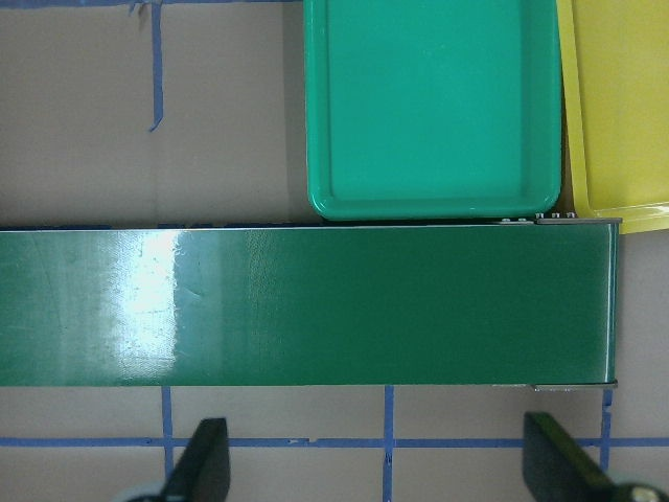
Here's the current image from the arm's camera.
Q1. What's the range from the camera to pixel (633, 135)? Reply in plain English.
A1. Along the camera's viewing axis, pixel (633, 135) is 50.2 cm out.

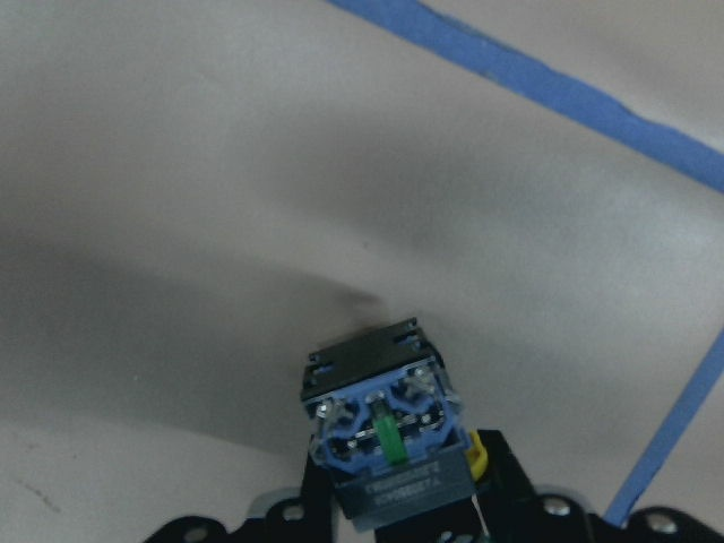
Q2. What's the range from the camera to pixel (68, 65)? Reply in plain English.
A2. Along the camera's viewing axis, pixel (68, 65) is 12.2 cm out.

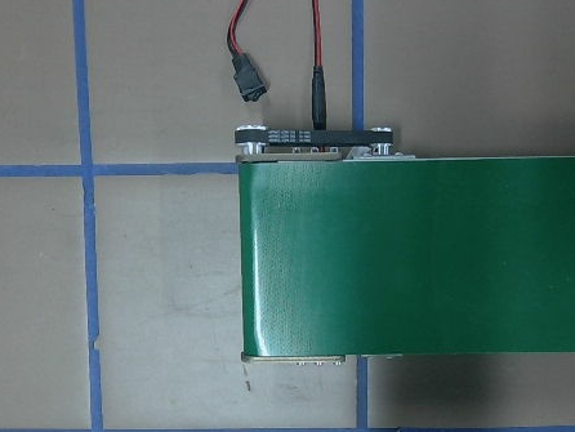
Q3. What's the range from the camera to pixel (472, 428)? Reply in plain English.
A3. Along the camera's viewing axis, pixel (472, 428) is 51.4 cm out.

